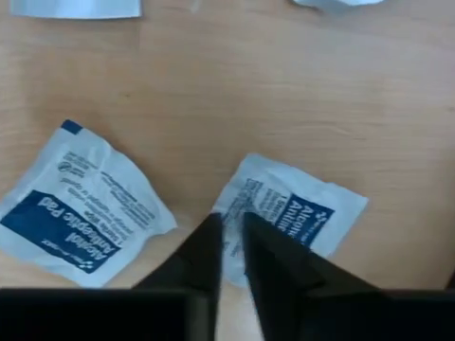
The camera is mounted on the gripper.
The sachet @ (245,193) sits 13 mm from the gripper's fingertips.
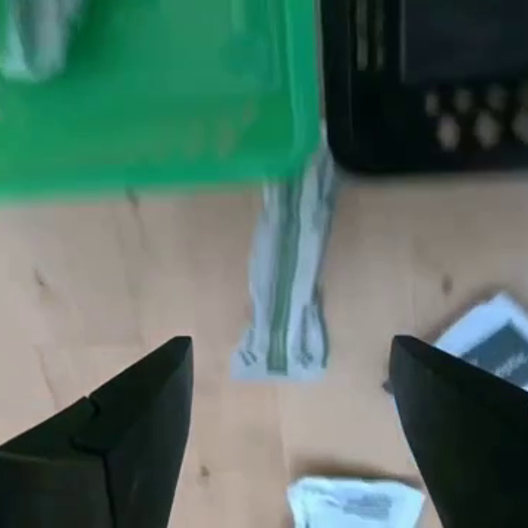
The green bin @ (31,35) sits 105 mm from the gripper's fingertips.
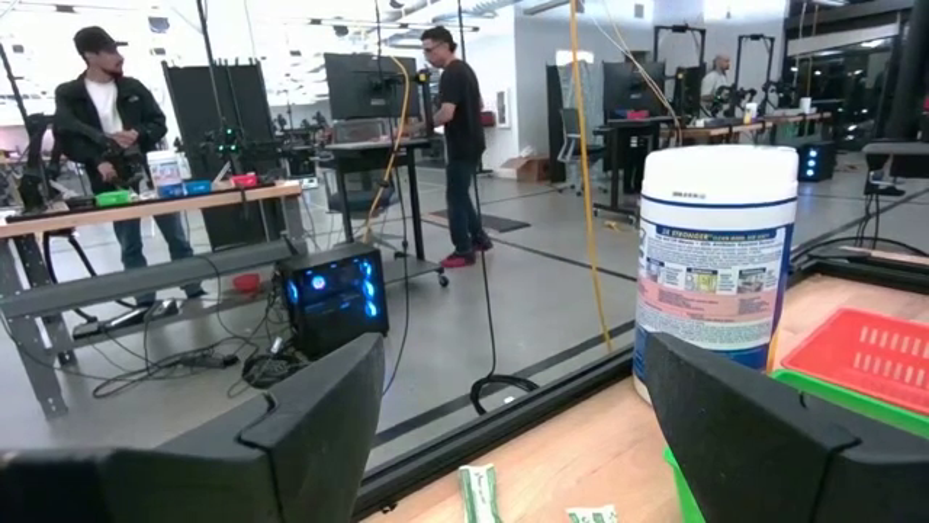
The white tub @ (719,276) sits 263 mm from the gripper's fingertips.
